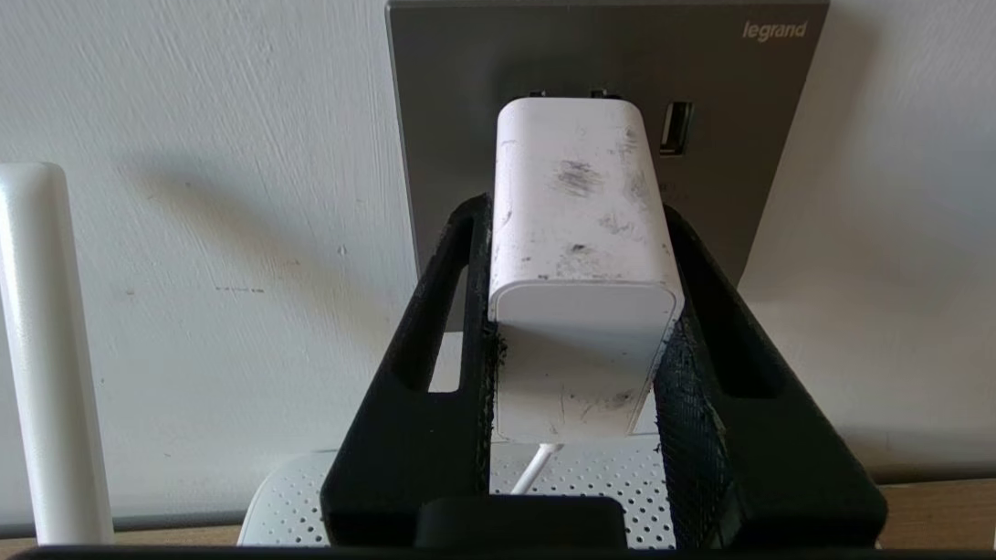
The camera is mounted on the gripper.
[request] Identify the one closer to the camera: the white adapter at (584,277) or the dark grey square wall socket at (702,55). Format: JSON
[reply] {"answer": "white adapter"}
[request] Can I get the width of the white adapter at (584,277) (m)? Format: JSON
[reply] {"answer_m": 0.03}
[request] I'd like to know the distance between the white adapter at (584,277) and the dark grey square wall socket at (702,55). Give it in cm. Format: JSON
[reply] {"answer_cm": 6}
